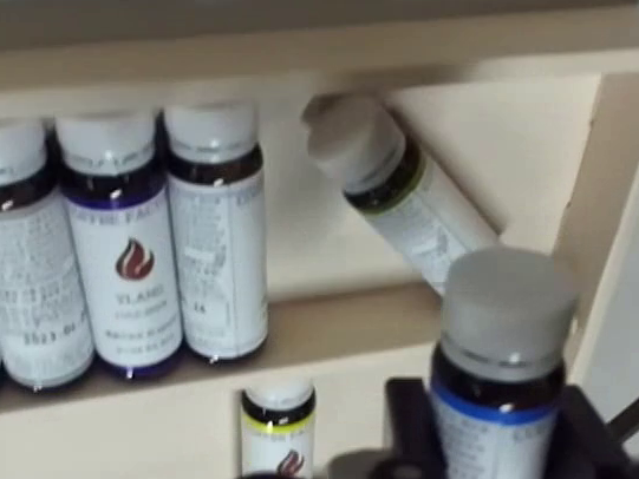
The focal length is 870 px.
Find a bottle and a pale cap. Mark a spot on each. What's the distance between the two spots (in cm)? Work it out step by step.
Bottle: pixel (493, 468), depth ≈ 15.9 cm
Pale cap: pixel (512, 304), depth ≈ 14.8 cm
Difference in the image plane ≈ 3.0 cm
Depth difference = 15.9 - 14.8 = 1.1 cm
Total distance = √(difference in the image plane² + depth difference²) = √(3.0² + 1.1²) = 3.2 cm
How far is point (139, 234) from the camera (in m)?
0.205
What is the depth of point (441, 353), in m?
0.158
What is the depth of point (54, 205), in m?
0.199
